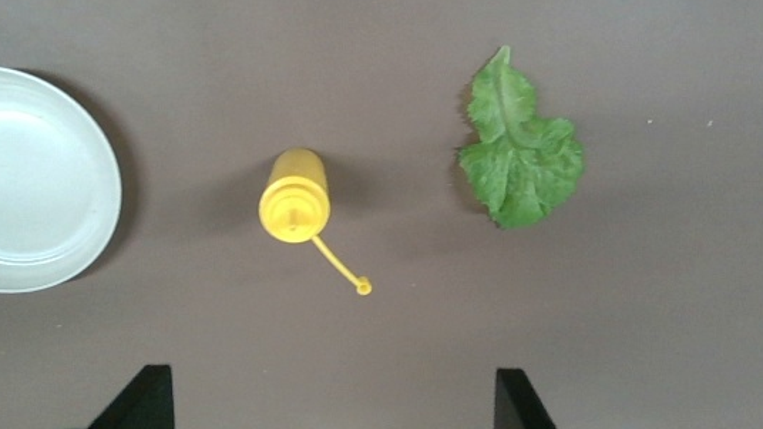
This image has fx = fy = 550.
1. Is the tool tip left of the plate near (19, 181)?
No.
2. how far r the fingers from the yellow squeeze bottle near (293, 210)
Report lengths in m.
0.212 meters.
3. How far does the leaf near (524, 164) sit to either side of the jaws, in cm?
15.6 centimeters right.
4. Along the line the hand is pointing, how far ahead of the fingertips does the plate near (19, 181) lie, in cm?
32.6 centimeters.
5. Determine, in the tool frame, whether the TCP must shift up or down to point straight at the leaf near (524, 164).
Up.
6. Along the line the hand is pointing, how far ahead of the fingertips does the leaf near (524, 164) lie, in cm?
36.4 centimeters.
